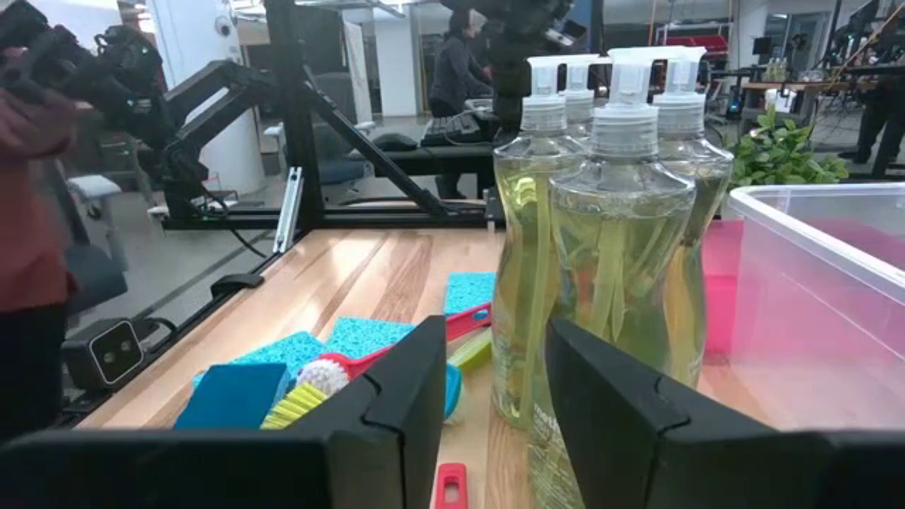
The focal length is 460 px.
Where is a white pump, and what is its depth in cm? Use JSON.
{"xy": [680, 101], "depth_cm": 19.4}
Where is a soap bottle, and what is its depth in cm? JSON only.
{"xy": [620, 202], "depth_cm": 17.9}
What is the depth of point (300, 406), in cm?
32.0
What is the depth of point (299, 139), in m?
0.704
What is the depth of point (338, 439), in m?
0.037
